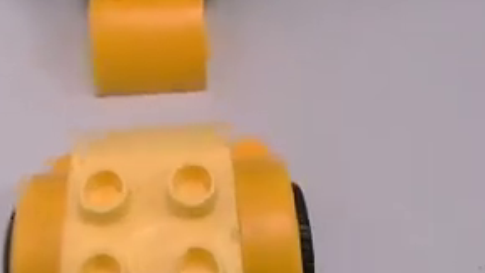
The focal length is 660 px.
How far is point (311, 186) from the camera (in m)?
0.165
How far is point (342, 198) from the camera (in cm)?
16.3
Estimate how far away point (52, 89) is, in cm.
18.9
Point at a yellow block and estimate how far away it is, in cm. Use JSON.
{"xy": [148, 17], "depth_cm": 17.8}
